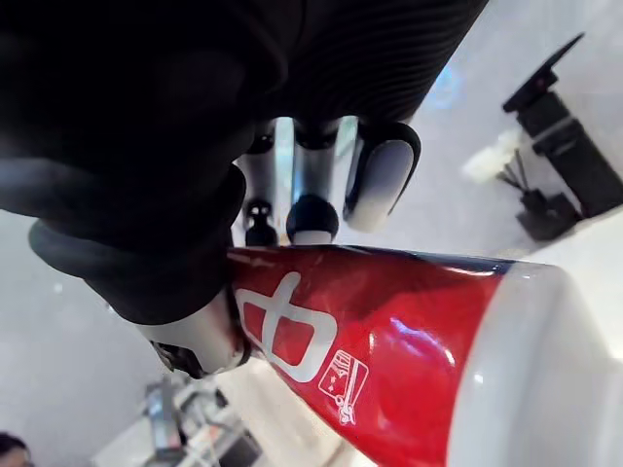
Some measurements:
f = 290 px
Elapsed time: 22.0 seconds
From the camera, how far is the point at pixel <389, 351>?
~0.06 metres.
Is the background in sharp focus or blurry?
Blurry
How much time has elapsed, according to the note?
The elapsed time is 22.0 seconds.
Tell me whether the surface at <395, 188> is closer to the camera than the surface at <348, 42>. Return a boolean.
False
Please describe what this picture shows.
A black robotic hand is close to a shiny red container with a white end and white markings, with a pale floor and blurry objects in the background.
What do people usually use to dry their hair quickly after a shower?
A hair dryer
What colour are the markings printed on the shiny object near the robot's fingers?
The markings are white.
